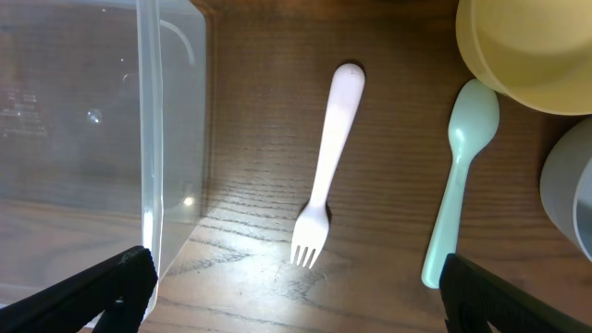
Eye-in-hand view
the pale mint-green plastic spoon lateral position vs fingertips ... right: 0.12 metres
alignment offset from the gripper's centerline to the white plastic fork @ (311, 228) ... right: 0.01 metres / down: 0.07 metres
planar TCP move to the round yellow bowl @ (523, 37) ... right: 0.15 metres / up: 0.07 metres
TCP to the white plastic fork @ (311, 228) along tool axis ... 0.11 metres
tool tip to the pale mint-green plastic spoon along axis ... 0.12 metres
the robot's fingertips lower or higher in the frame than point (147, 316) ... higher
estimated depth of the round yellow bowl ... 0.20 metres
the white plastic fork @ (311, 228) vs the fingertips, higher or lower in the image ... higher
